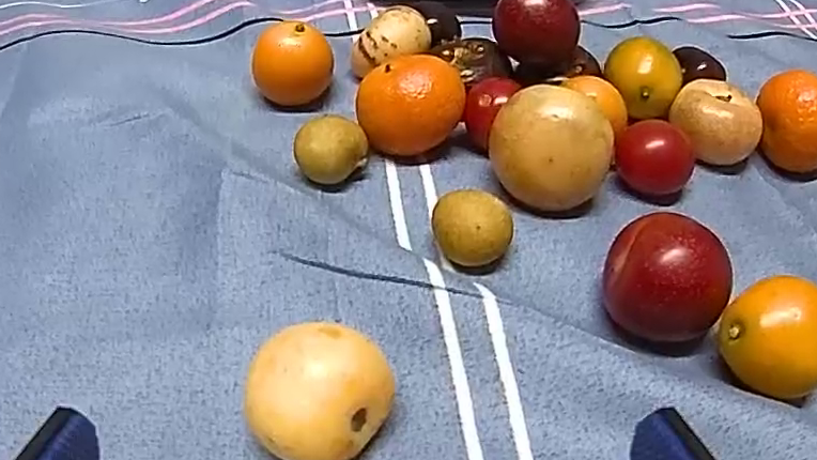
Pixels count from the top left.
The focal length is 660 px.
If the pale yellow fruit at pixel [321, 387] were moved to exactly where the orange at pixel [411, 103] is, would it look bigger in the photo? no
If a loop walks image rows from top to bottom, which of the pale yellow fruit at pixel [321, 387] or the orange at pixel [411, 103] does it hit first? the orange
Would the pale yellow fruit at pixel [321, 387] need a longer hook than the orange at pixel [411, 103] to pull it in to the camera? no
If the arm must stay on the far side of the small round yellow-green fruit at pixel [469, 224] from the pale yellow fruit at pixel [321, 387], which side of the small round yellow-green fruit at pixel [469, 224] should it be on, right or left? right
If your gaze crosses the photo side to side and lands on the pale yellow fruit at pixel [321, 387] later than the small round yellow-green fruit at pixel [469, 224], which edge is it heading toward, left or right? left
